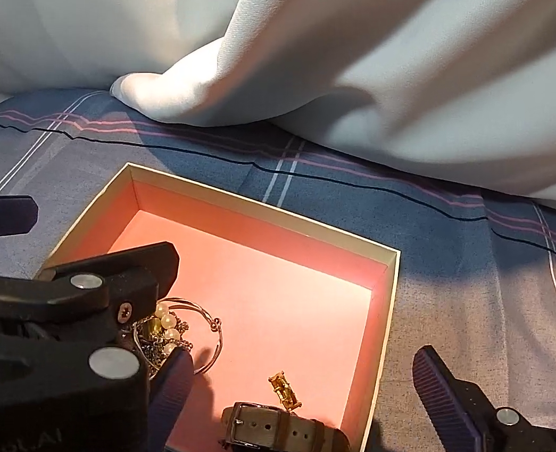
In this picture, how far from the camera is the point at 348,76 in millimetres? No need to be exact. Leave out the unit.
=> 192
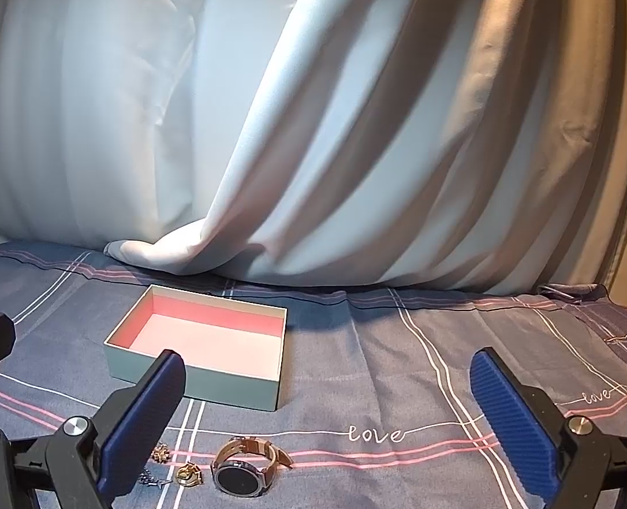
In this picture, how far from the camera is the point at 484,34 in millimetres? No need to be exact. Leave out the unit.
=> 411
